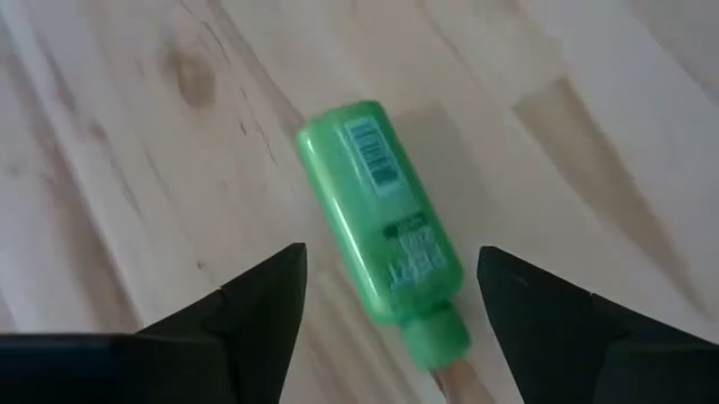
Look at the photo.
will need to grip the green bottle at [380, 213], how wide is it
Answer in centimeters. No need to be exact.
roughly 4 centimeters
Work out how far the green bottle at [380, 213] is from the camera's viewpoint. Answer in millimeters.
123 millimeters.
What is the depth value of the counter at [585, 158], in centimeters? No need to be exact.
Approximately 16 centimeters.
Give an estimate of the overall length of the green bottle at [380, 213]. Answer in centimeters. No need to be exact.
About 10 centimeters, I think.
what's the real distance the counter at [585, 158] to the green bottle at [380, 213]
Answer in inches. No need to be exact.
It's about 4 inches.
